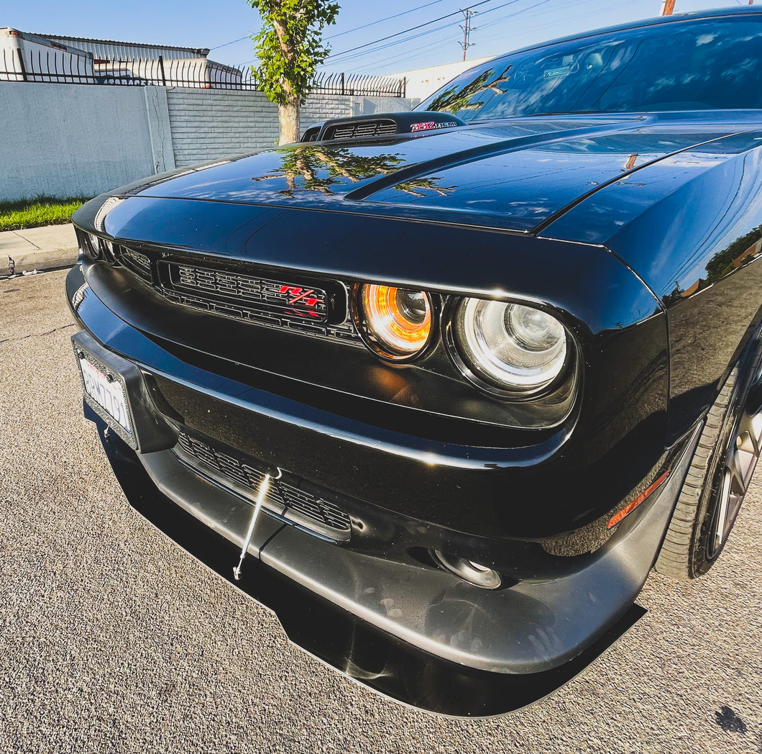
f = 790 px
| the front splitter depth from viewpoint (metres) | 1.59 |
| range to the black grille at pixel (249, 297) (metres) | 1.71 |
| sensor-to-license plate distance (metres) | 1.99 |
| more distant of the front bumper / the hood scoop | hood scoop |
